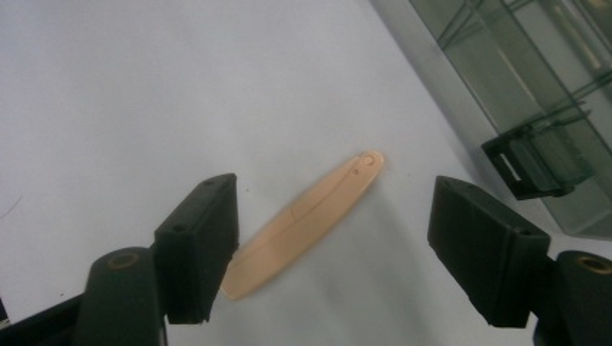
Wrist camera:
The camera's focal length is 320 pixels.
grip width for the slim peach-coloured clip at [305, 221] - 1.8 centimetres
